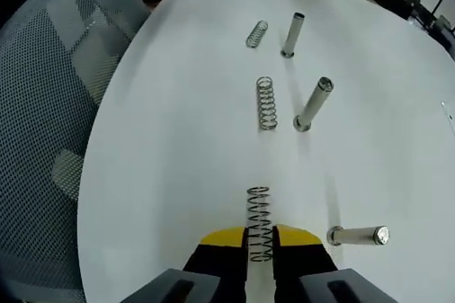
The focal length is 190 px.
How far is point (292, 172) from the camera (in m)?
0.152
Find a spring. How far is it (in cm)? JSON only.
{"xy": [259, 226], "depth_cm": 13.1}
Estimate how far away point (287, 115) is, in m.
0.175
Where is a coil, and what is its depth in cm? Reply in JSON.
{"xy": [253, 40], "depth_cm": 21.6}
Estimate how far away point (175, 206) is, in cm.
12.9
